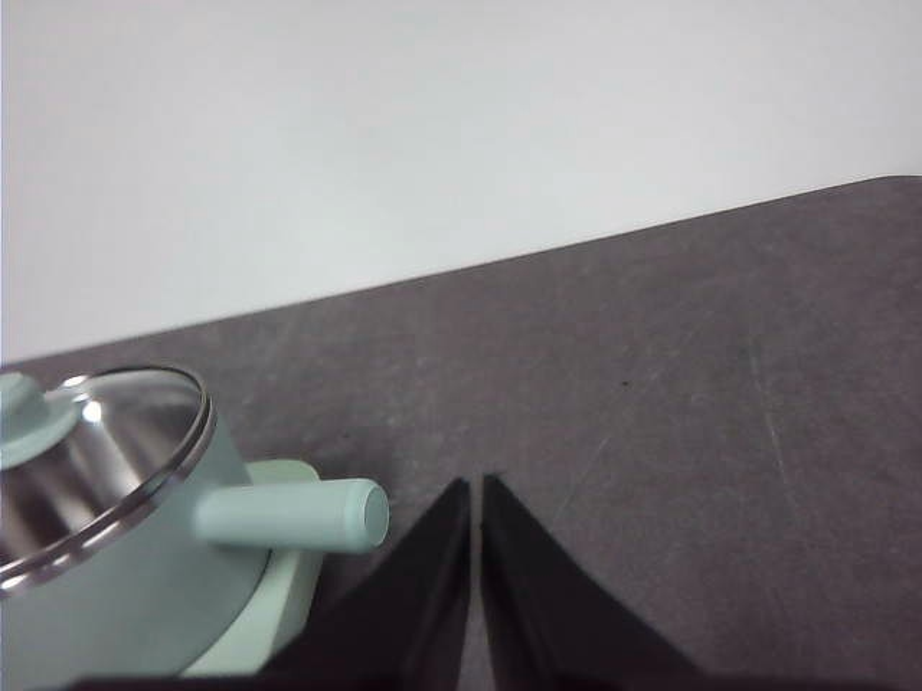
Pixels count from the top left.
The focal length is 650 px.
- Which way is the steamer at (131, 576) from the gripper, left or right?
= left
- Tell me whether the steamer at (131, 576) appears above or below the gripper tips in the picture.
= below
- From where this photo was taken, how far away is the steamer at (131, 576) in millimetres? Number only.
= 270
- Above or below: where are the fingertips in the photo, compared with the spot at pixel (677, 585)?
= above
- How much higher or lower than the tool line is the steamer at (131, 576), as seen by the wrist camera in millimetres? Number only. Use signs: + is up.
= -115
